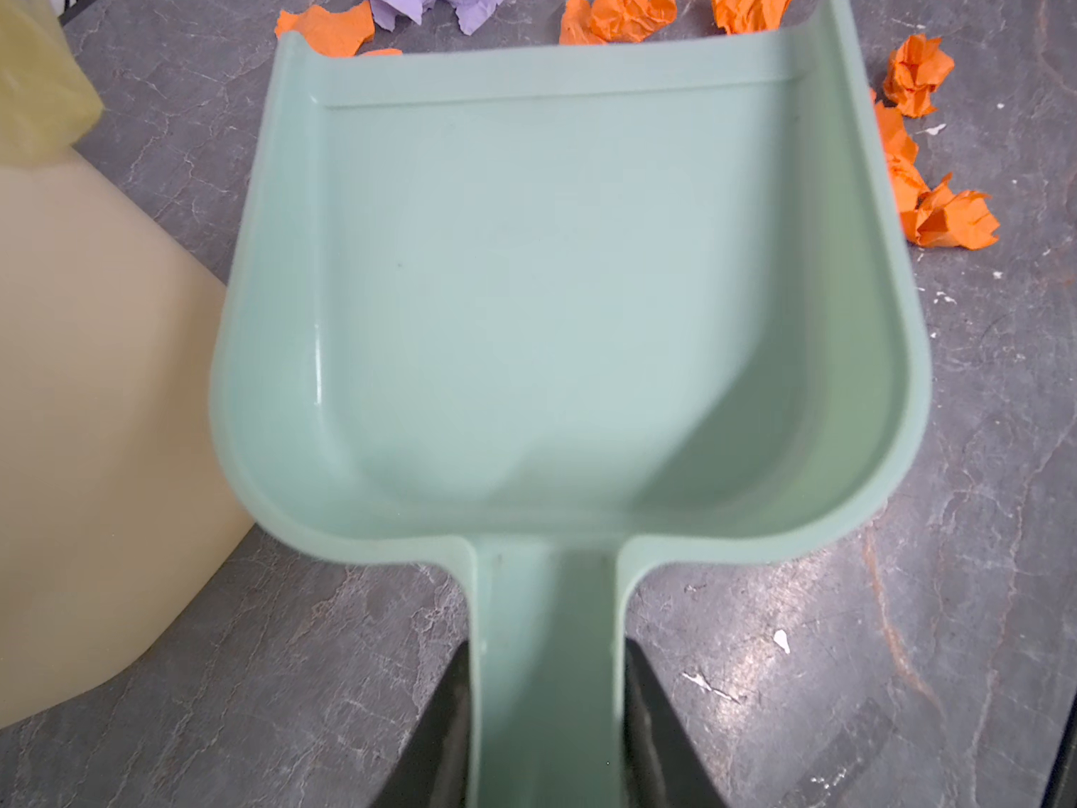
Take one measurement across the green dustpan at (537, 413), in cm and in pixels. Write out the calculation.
Physical size ≈ 13.2 cm
Endpoints: (215, 437), (929, 385)
Apparent size = √((929 − 215)² + (437 − 385)²) = 716 px
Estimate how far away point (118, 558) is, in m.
0.16
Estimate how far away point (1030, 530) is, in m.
0.26
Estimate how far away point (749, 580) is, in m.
0.25
